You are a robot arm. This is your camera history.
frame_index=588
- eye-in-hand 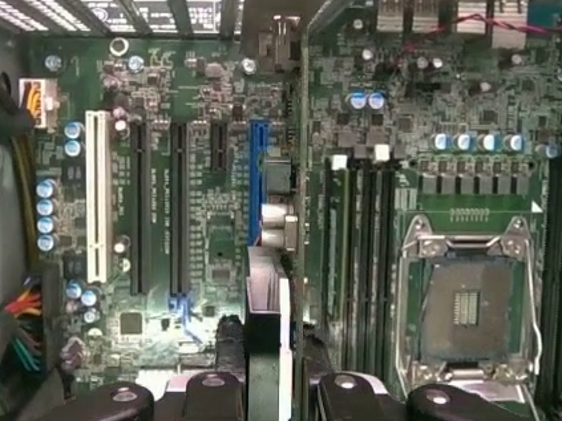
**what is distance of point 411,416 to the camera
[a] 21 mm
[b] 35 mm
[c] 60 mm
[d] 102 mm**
d

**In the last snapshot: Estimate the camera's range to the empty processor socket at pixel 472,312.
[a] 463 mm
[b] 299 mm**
b

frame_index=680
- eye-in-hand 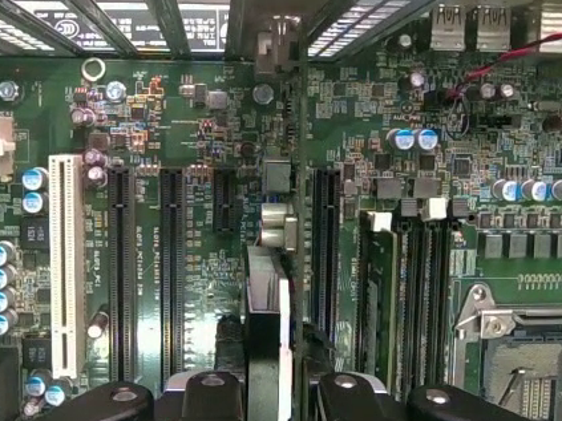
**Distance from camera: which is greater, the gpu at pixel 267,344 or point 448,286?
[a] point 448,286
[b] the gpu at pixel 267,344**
a

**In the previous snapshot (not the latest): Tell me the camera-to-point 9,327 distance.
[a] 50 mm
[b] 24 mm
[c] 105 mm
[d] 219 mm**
d

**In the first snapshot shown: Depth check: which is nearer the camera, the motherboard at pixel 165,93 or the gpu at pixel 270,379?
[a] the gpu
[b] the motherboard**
a

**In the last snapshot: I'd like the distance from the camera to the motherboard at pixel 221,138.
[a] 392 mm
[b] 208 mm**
b

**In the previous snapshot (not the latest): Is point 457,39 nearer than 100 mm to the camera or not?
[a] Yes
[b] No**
b

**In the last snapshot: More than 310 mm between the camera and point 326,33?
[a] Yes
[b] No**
b

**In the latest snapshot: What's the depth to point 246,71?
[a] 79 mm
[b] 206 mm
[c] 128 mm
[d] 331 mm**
b

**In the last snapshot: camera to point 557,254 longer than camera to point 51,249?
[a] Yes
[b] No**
a

